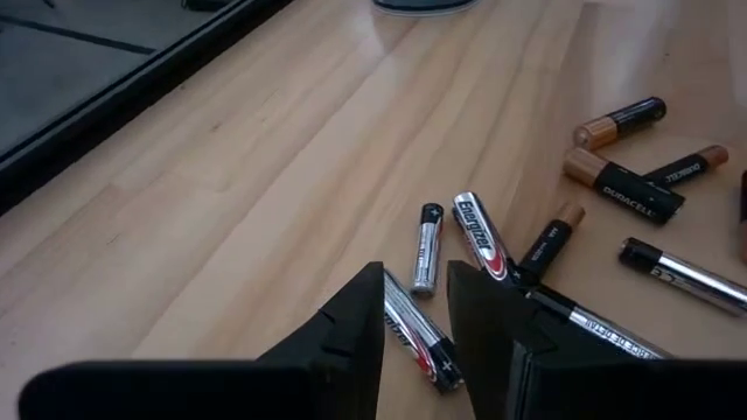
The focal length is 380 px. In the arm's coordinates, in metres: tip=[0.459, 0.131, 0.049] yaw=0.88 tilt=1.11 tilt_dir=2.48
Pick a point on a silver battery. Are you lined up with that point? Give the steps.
Silver battery: at (432, 214)
Spot straight below the gripper: (410, 328)
Gap right in the image ≈ 0.013 m
Gap up in the image ≈ 0.053 m
Image right, in the arm's axes = (cos(yaw), sin(yaw)) = (cos(0.88), sin(0.88)) = (0.637, 0.771)
Image up, in the arm's axes = (-sin(yaw), cos(yaw)) = (-0.771, 0.637)
Move = gap right × image right + gap up × image up = 0.013 × (0.637, 0.771) + 0.053 × (-0.771, 0.637) = (-0.033, 0.044) m
Goal = tip + move = (0.459, 0.131) + (-0.033, 0.044) = (0.426, 0.175) m
Length of the move = √((-0.033)² + 0.044²) = 0.055 m
Lined up (within 0.02 m)? 0.055 ≥ 0.02, so no
